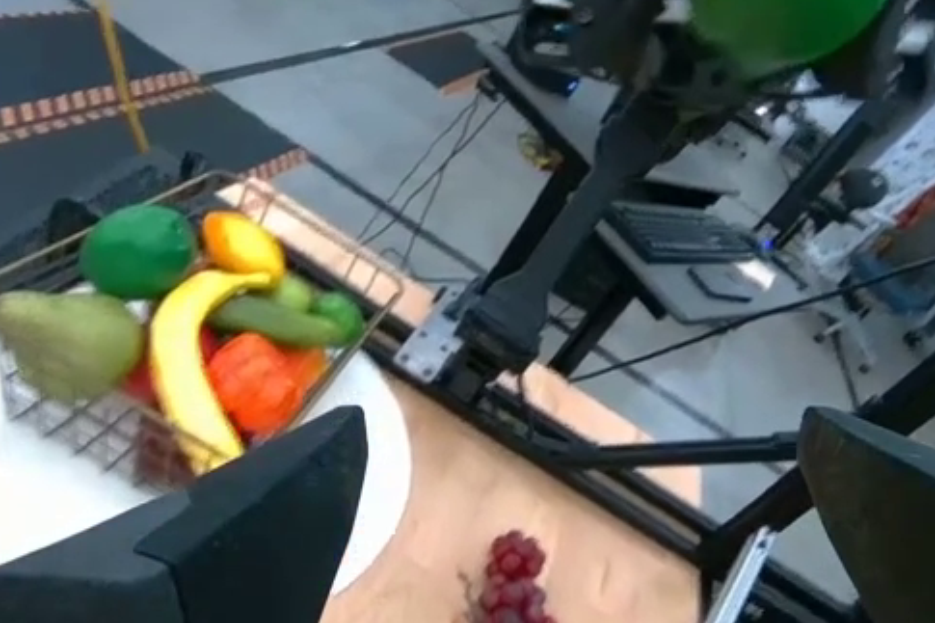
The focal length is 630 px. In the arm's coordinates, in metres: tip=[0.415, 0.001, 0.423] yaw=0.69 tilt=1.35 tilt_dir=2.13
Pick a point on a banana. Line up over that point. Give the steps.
Banana: pixel (187, 367)
Going straight down, the gripper lands: below the picture
Error right in the picture ≈ -0.121 m
Error up in the picture ≈ 0.280 m
Picture right, in the arm's axes = (cos(yaw), sin(yaw)) = (cos(0.69), sin(0.69)) = (0.771, 0.637)
Picture up, in the arm's axes = (-sin(yaw), cos(yaw)) = (-0.637, 0.771)
Move = error right × picture right + error up × picture up = -0.121 × (0.771, 0.637) + 0.280 × (-0.637, 0.771) = (-0.272, 0.139) m
Goal = tip + move = (0.415, 0.001) + (-0.272, 0.139) = (0.143, 0.140) m
Distance to move = √((-0.272)² + 0.139²) = 0.305 m
Lined up already (within 0.02 m)? 0.305 ≥ 0.02, so no
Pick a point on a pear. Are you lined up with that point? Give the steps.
Pear: pixel (62, 340)
Going straight down, the gripper lands: below the picture
Error right in the picture ≈ -0.196 m
Error up in the picture ≈ 0.259 m
Picture right, in the arm's axes = (cos(yaw), sin(yaw)) = (cos(0.69), sin(0.69)) = (0.771, 0.637)
Picture up, in the arm's axes = (-sin(yaw), cos(yaw)) = (-0.637, 0.771)
Move = error right × picture right + error up × picture up = -0.196 × (0.771, 0.637) + 0.259 × (-0.637, 0.771) = (-0.316, 0.075) m
Goal = tip + move = (0.415, 0.001) + (-0.316, 0.075) = (0.099, 0.076) m
Distance to move = √((-0.316)² + 0.075²) = 0.325 m
Lined up (within 0.02 m)? 0.325 ≥ 0.02, so no
